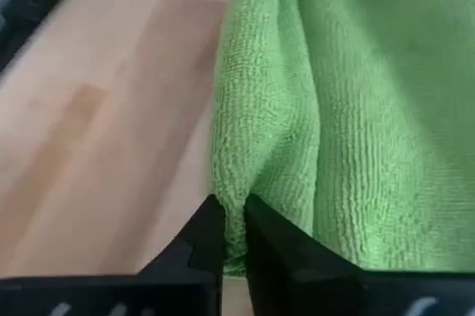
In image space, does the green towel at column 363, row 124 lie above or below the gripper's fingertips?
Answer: Above.
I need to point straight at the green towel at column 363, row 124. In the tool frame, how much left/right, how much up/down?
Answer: Right: 46 millimetres, up: 25 millimetres.
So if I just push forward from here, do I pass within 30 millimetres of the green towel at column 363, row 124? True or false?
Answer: False.
